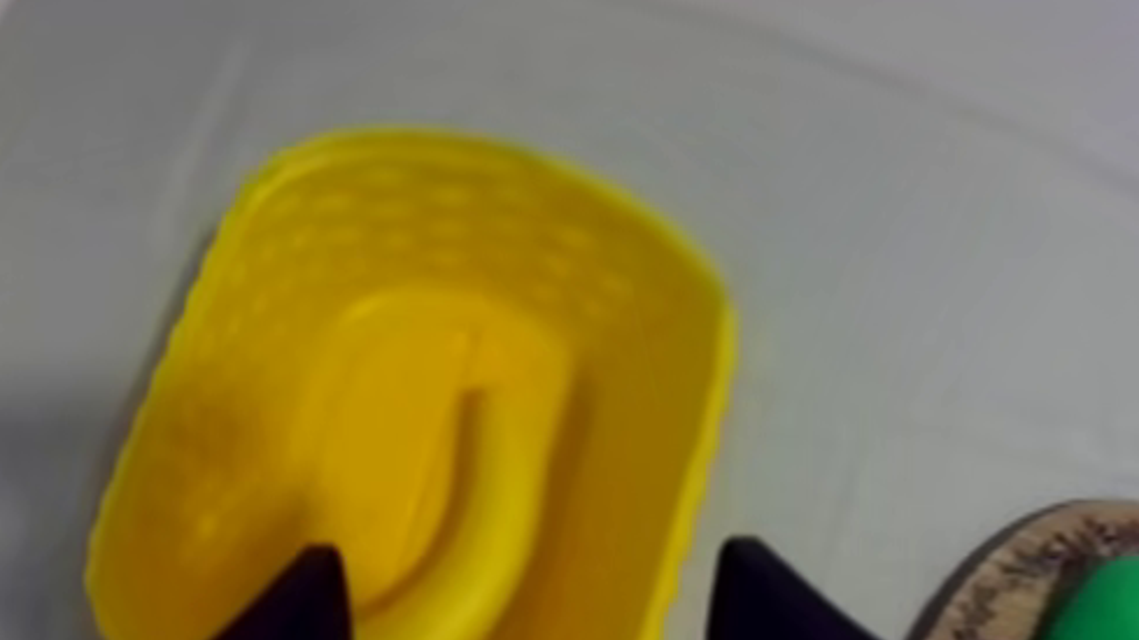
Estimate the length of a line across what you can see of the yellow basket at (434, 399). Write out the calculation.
Physical size: about 19.6 cm
Edges: (166, 351), (677, 567)
Size in the image = sqrt((677 - 166)^2 + (567 - 351)^2) = 555 px
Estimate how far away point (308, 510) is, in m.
0.401
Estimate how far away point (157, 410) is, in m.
0.302
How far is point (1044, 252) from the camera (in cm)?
50.3
